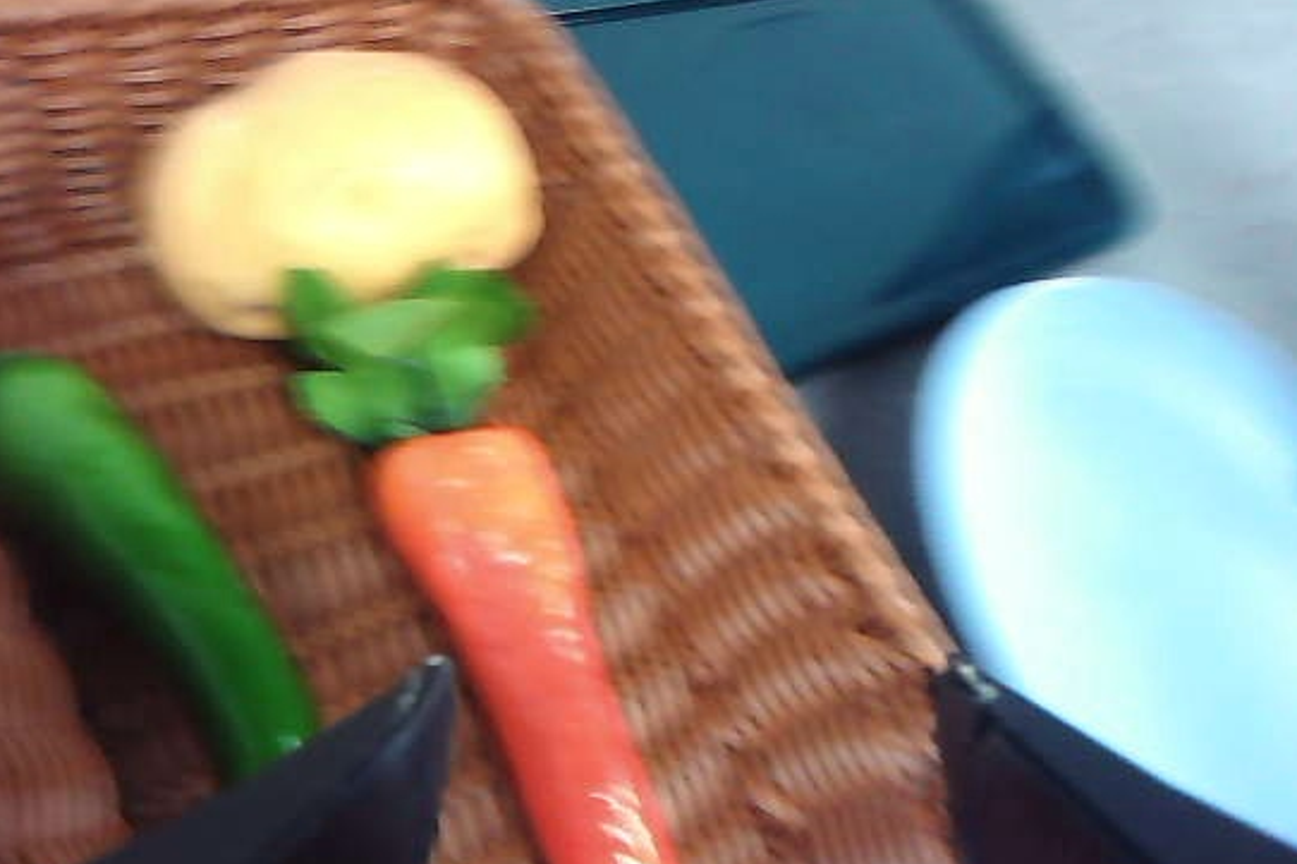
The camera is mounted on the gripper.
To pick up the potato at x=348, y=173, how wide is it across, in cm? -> 5.9 cm or so.
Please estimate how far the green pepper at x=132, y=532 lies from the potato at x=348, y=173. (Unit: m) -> roughly 0.089 m
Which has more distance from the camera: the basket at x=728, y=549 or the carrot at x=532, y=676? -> Probably the basket.
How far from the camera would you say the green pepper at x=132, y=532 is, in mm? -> Looks like 220 mm.
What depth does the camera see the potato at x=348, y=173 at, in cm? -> Maybe 24.1 cm.
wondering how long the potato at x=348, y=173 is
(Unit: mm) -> I make the potato at x=348, y=173 about 90 mm.
